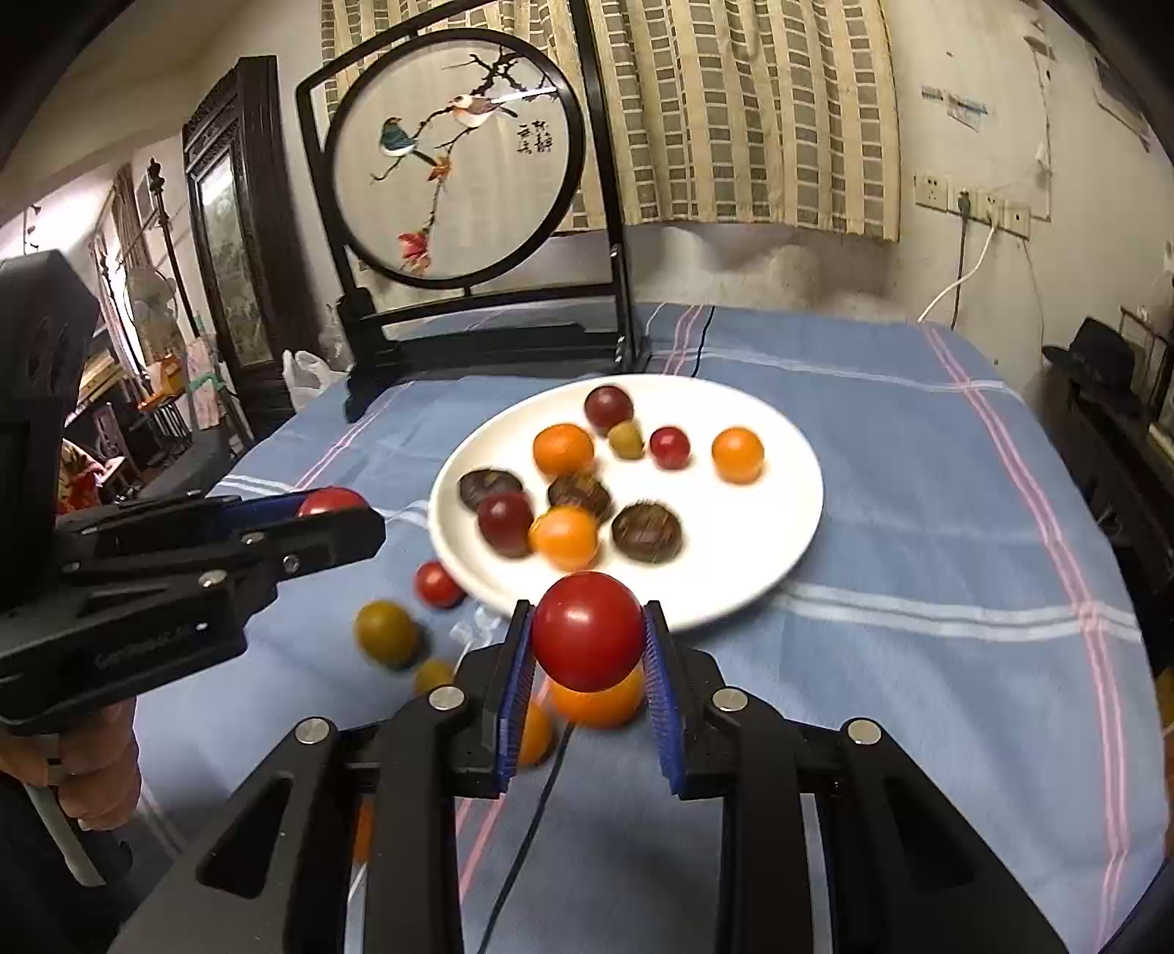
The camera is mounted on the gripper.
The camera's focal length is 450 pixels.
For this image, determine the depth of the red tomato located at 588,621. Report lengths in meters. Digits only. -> 0.10
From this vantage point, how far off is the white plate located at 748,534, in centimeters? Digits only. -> 27
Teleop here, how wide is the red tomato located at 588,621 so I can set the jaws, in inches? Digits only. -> 1
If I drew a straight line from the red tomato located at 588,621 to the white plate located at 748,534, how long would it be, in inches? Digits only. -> 8
